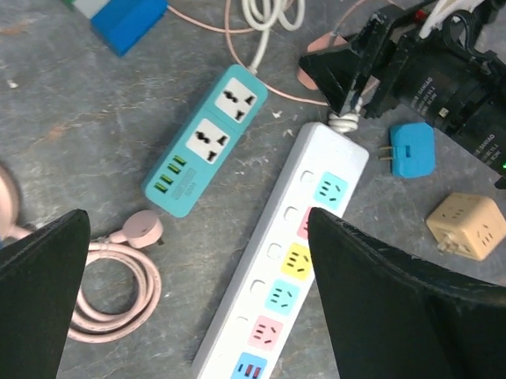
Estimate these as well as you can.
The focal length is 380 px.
To carry the blue plug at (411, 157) over to the teal power strip, should the arm head toward the right side of the frame?
No.

To have a horizontal scan of the image reach the blue plug before the teal power strip, should it begin at the right or left edge?
Right.

